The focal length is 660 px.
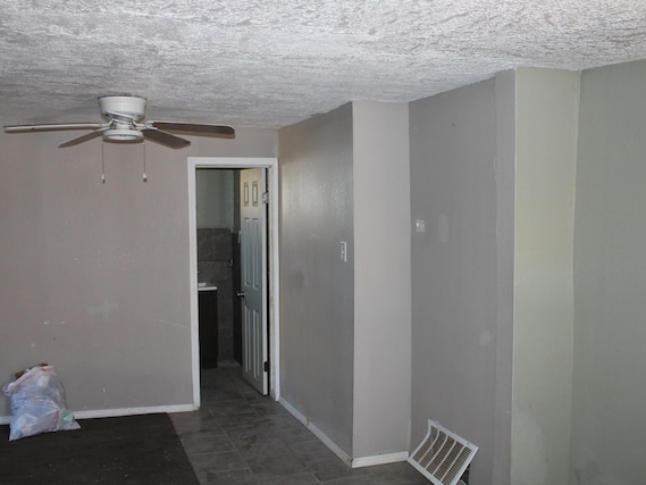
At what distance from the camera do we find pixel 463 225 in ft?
11.6

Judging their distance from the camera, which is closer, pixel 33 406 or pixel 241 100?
pixel 241 100

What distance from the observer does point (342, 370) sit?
4.25m

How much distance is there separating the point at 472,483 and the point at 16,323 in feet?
11.4

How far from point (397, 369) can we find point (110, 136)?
2221 millimetres

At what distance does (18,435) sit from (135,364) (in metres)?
0.96

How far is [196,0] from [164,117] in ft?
9.30

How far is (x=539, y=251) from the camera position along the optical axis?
3.16 m

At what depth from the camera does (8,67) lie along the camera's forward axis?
9.68ft

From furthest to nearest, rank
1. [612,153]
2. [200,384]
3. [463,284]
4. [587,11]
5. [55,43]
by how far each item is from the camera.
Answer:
[200,384]
[463,284]
[612,153]
[55,43]
[587,11]

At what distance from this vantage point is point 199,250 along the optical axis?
6.74m

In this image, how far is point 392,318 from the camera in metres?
4.12

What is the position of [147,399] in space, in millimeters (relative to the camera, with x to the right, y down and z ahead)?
(-1405, 1251, 5244)

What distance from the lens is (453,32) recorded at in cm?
237

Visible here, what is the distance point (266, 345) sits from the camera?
5557mm

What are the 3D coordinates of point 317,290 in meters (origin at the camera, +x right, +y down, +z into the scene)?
(-0.04, 0.34, 4.65)

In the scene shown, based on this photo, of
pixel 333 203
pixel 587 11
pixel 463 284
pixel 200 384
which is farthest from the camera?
pixel 200 384

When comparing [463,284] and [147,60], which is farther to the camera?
[463,284]

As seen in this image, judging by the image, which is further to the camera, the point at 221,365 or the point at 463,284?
the point at 221,365

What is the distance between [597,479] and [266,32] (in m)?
2.56

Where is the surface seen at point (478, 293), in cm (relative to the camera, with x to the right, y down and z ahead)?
(81, 27, 343)

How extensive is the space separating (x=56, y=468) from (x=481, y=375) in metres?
2.69

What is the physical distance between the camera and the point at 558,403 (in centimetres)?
326
